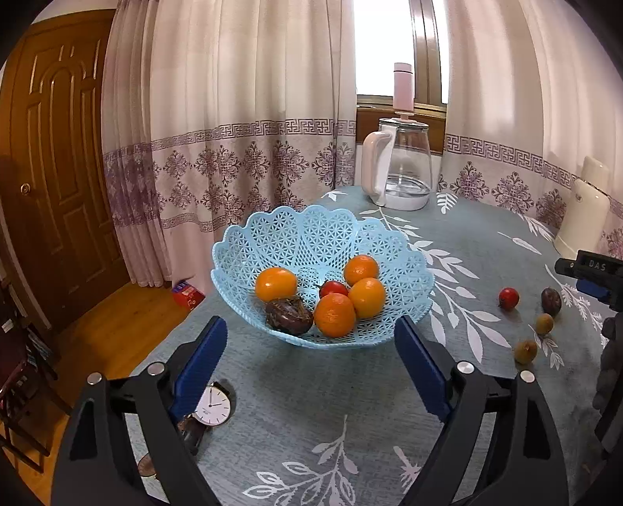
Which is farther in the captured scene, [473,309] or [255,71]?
[255,71]

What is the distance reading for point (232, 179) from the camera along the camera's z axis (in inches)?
30.82

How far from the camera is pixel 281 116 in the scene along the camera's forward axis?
0.678 metres

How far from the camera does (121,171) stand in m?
0.971

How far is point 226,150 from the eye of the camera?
0.732m

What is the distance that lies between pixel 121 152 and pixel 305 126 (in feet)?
3.445

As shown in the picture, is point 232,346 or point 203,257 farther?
point 203,257

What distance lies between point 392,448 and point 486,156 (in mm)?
722

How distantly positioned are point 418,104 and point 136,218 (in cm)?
145.6

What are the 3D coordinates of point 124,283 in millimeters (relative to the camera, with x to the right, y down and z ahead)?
(-1374, 222, 1377)

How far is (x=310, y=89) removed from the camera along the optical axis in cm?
59.1

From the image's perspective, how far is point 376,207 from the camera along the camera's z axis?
48.8cm

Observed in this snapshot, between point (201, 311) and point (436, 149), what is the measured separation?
70.3 centimetres

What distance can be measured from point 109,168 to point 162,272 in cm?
75.3

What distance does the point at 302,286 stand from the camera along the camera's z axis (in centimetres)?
26.6

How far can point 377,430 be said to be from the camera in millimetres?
135

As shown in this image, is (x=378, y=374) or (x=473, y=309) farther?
(x=473, y=309)

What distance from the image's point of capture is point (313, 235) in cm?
31.8

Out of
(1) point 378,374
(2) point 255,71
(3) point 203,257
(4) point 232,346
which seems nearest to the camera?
(1) point 378,374

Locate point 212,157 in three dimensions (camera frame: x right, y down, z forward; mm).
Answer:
(-418, -405, 902)

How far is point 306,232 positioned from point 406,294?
0.497ft

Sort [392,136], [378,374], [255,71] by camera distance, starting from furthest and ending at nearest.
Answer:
[255,71] → [392,136] → [378,374]

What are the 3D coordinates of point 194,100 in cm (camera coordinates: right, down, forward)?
(-46.7, -61.6, 74.6)
